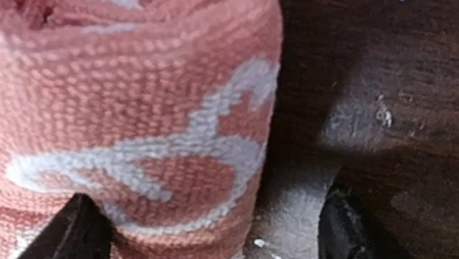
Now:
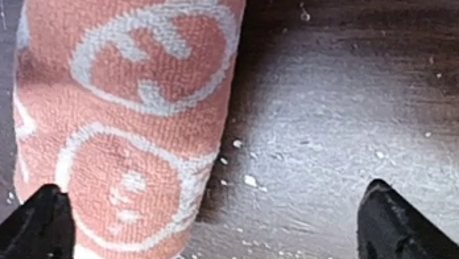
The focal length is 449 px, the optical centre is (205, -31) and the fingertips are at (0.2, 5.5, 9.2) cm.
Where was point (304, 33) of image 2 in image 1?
[377, 137]
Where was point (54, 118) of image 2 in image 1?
[2, 214]
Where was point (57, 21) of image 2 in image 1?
out of view
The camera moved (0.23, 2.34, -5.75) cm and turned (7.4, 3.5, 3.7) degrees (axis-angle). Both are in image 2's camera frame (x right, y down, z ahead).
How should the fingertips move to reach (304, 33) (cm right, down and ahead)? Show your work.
Same point in image 1: (377, 137)
Lens distortion: noticeable, but triangulation still works here
With the camera's turn undone = (377, 137) rotated by (-7.4, -3.5, -3.7) degrees = (368, 191)
Disparity in y = 191 - 33 = 158 px
Pixels from centre = 191 - (-31) = 222 px
Depth = (focal length * move down - pixels from centre * move ahead) / disparity = (449 * 2.34 - 222 * (-5.75)) / 158 = (1050.66 - (-1276.5)) / 158 = 2327.16 / 158 = 14.7 cm
Right of the camera = (x - centre x) * depth / focal length = (304 - 205) * 14.7 / 449 = 3.2 cm
Down from the camera = (y - centre y) * depth / focal length = (33 - (-31)) * 14.7 / 449 = 2.1 cm
Offset = (right, down, depth) - fingertips = (3.2, 2.1, 14.7) - (0.2, 5.5, 9.2) = (3.0, -3.4, 5.5) cm
Would the fingertips close on that exact spot? no
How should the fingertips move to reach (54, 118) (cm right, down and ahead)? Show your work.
Same point in image 1: (2, 214)
Lens distortion: too large to triangulate
Depth ~ 13.5 cm
Right of the camera ~ -4.9 cm
Down from the camera ~ 4.8 cm
Offset = (right, down, depth) - fingertips = (-4.9, 4.8, 13.5) - (0.2, 5.5, 9.2) = (-5.1, -0.7, 4.3) cm
Would the fingertips close on that exact spot? no
